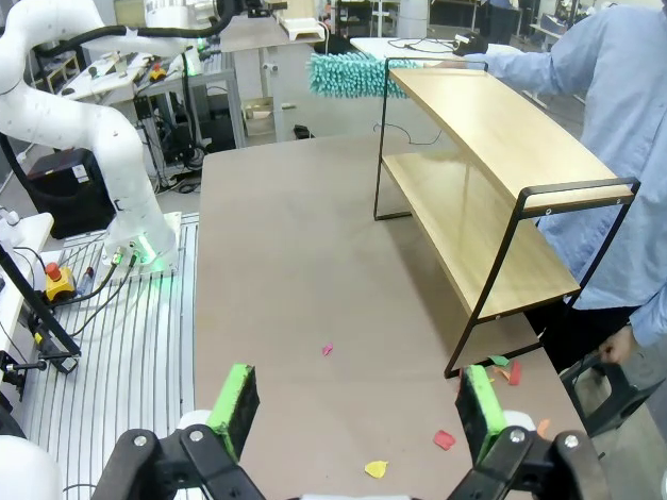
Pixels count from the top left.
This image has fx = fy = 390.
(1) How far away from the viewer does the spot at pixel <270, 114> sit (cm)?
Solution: Roughly 301.0 centimetres.
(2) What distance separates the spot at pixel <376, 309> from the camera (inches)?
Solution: About 26.7 inches.
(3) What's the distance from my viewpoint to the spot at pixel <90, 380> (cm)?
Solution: About 70.1 centimetres.
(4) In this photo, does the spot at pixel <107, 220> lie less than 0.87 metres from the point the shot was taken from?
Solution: Nope
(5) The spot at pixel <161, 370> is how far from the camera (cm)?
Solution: 73.4 centimetres or so.
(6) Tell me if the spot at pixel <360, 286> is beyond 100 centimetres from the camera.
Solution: Nope
